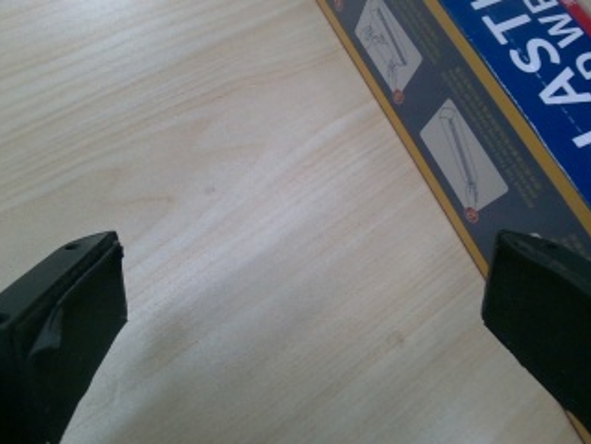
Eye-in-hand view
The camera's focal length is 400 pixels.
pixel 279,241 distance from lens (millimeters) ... 147
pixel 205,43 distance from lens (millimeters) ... 175
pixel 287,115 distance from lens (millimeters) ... 169
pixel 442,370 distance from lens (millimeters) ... 142
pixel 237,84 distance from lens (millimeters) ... 170
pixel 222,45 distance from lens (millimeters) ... 176
